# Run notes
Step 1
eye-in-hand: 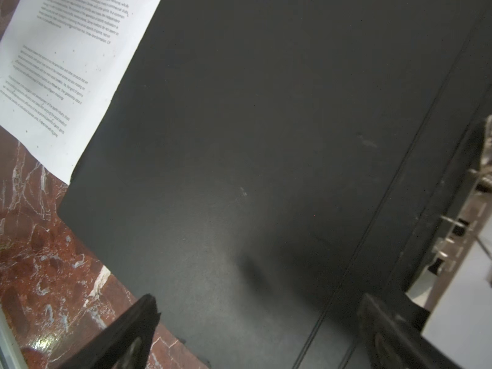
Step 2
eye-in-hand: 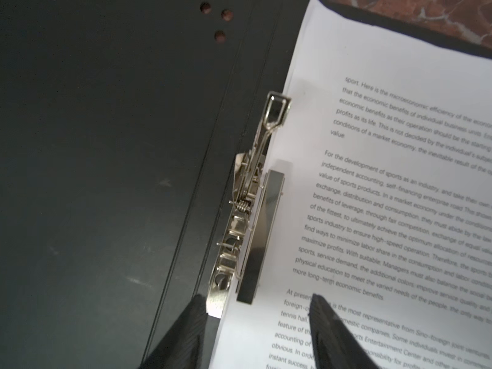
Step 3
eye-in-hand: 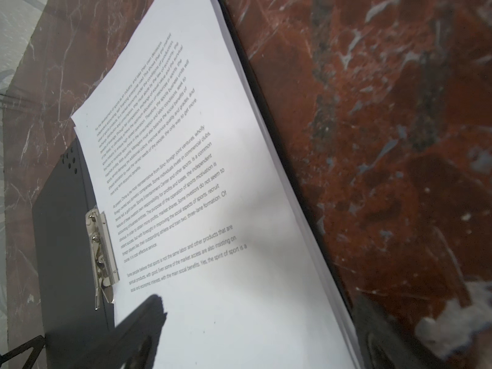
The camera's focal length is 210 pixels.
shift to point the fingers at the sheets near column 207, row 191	Left 0.03 metres / up 0.02 metres
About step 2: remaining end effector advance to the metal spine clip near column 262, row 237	0.03 metres
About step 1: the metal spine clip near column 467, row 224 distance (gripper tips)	0.11 metres
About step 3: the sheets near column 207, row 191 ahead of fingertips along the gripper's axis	0.06 metres
